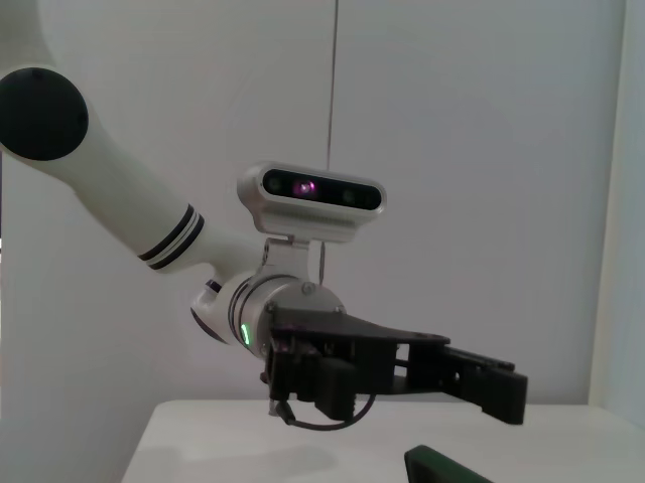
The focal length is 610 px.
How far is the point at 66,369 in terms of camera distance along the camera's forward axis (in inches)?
27.04

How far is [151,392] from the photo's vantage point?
2.304 feet

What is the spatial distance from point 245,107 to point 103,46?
159 mm

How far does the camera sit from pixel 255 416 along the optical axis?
0.662 metres

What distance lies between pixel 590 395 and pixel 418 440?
0.924ft

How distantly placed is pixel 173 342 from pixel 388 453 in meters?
0.274

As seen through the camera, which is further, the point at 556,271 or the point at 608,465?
the point at 556,271

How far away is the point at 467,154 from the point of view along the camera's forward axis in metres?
0.721

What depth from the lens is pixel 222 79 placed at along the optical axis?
0.671m

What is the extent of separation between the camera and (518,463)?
23.30 inches

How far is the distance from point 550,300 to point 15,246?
622 mm

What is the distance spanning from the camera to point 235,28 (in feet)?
2.189

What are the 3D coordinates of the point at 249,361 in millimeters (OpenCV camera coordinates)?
(-93, 139, 715)

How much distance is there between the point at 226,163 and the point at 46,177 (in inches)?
7.53

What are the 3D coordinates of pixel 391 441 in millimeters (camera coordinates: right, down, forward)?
(63, 201, 621)

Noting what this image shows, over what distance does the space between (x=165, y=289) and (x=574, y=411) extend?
517 mm

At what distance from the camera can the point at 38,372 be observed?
0.683 m

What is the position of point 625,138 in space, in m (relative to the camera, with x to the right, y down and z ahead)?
(0.351, -0.125, 0.731)

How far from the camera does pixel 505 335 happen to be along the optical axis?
29.66 inches
